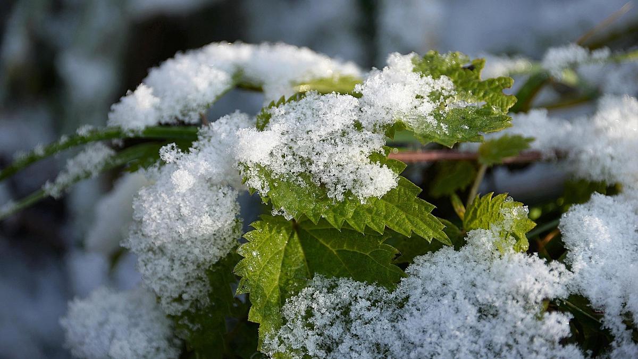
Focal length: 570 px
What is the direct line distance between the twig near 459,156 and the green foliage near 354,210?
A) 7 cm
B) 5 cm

B) 5 cm

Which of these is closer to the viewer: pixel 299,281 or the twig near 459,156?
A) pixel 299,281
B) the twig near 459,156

A) pixel 299,281

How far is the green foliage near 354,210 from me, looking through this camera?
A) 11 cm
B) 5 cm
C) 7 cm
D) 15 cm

A) 11 cm

